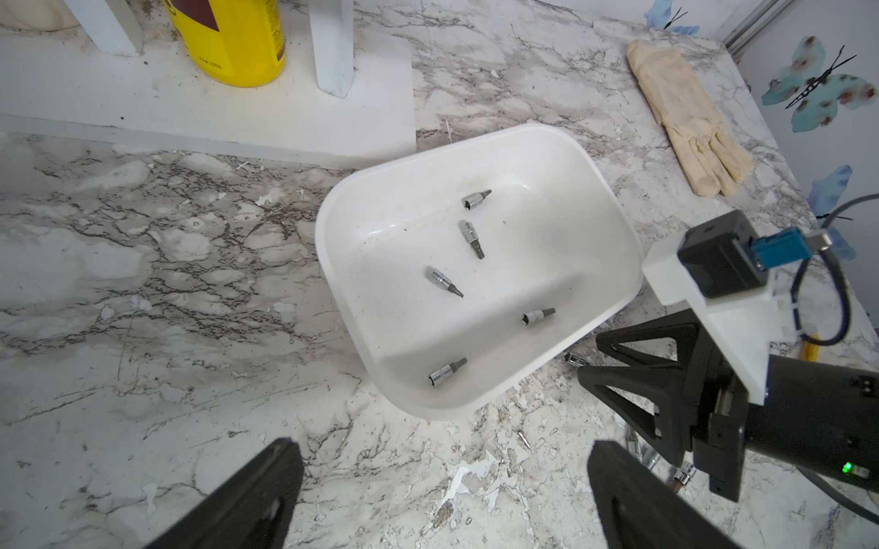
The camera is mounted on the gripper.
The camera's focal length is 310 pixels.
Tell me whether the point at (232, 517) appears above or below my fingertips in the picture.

below

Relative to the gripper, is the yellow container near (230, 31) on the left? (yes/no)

yes

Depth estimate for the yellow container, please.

21.3 centimeters

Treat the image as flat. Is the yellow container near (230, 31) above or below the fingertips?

above

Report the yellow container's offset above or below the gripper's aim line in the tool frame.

up: 13.6 centimeters

